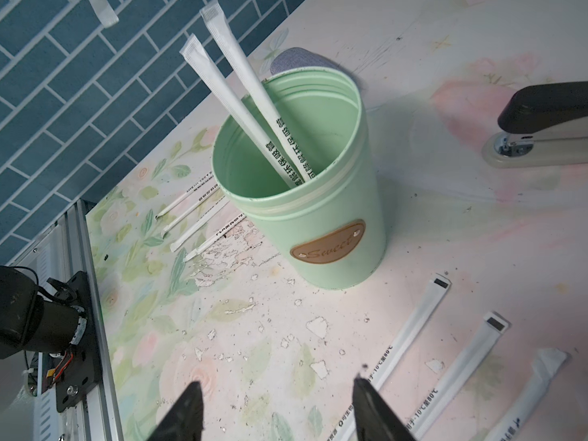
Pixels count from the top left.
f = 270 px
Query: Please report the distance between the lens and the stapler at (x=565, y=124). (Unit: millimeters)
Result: 234 millimeters
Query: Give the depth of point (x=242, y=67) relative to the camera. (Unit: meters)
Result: 0.194 meters
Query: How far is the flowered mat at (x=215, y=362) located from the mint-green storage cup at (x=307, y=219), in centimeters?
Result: 20.6 centimeters
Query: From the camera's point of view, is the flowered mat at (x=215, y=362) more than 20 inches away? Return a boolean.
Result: False
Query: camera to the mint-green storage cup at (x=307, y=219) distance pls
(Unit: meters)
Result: 0.176 meters
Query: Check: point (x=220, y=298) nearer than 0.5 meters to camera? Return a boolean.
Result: True
